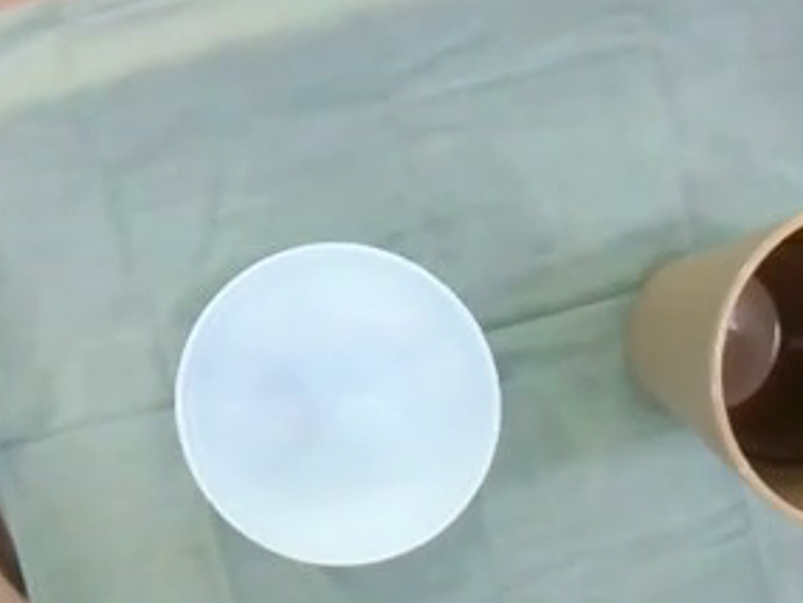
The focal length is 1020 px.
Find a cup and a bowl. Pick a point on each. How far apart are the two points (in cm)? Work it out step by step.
Cup: pixel (784, 347), depth ≈ 40.4 cm
Bowl: pixel (339, 378), depth ≈ 37.2 cm
Difference in the image plane ≈ 17.8 cm
Depth difference = 40.4 − 37.2 = 3.2 cm
Total distance = √(difference in the image plane² + depth difference²) = √(17.8² + 3.2²) = 18.1 cm
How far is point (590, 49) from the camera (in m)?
0.391
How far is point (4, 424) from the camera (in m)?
0.379
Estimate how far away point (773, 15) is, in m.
0.390
